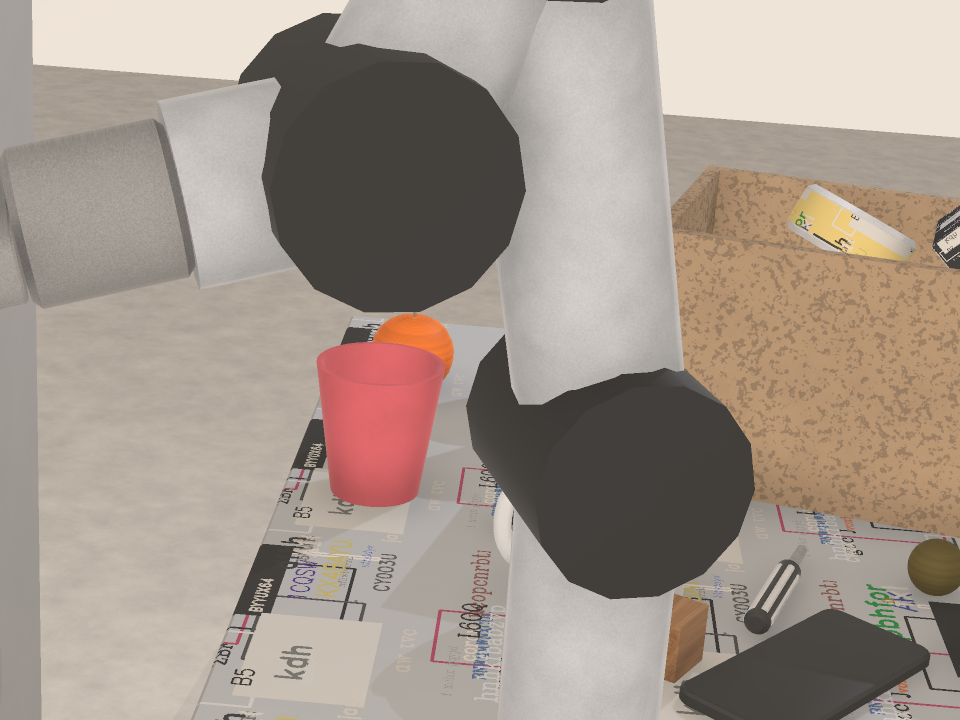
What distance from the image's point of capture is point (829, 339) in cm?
112.9

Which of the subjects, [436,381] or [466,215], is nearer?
[466,215]

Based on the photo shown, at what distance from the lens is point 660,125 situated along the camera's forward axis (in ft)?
2.201

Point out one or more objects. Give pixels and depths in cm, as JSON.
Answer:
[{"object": "screwdriver", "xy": [774, 593], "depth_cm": 101.4}, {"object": "cup", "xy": [378, 419], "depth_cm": 109.7}]

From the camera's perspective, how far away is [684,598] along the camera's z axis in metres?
0.963

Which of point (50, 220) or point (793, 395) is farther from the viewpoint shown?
point (793, 395)

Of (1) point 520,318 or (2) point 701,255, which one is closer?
(1) point 520,318

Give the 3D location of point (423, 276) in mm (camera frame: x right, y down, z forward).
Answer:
(-20, -29, 627)

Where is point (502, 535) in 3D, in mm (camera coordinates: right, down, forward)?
(12, 96, 994)

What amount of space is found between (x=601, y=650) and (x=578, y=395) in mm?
112

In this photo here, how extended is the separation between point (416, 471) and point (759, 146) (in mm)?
4396

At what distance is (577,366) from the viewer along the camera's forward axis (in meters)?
0.680

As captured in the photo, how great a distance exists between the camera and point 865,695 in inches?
36.62

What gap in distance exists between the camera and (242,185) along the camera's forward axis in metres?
0.615

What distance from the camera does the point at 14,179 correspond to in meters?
0.610

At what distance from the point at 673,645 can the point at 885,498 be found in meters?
0.271

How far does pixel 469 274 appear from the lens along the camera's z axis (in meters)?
0.631

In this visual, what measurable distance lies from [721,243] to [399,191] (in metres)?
0.547
